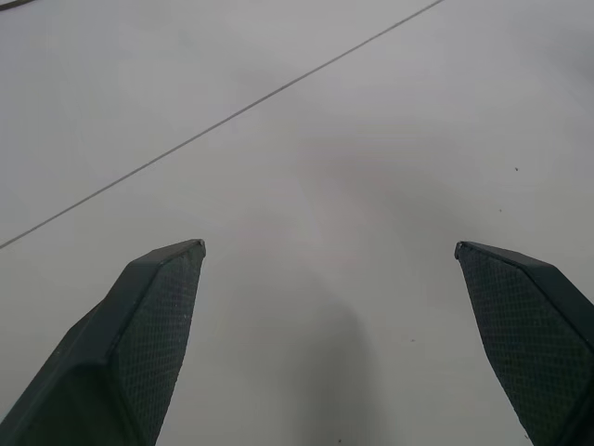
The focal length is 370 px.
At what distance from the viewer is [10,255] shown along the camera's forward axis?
16.2 centimetres

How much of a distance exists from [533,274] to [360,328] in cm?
7.0

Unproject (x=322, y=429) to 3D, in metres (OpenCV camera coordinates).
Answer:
(0.008, 0.064, 0.113)

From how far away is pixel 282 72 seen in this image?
0.755 ft

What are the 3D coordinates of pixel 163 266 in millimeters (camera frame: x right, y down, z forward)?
(-27, 8, 74)

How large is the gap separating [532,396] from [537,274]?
0.023 meters

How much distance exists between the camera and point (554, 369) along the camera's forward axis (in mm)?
63

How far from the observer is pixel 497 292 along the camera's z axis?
0.082 meters

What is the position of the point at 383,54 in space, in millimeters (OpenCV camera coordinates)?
(56, -111, 237)

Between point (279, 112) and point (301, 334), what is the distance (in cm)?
12.9

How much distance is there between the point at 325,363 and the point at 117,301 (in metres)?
0.082

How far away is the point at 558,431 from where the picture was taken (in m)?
0.062

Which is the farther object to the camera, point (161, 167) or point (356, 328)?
point (161, 167)

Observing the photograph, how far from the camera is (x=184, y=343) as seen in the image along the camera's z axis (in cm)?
8.4

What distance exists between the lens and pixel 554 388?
2.48 inches

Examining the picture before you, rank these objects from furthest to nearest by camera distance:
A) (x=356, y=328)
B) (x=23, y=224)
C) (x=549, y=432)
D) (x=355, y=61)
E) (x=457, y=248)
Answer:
(x=355, y=61), (x=23, y=224), (x=356, y=328), (x=457, y=248), (x=549, y=432)

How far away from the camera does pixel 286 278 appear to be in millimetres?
143

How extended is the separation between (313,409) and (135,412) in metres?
0.070

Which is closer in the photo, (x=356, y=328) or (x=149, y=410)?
(x=149, y=410)

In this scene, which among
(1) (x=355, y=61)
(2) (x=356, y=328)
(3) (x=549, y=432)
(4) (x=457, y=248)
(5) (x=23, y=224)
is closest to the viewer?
(3) (x=549, y=432)

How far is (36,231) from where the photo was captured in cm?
16.9

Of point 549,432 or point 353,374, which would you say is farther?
point 353,374
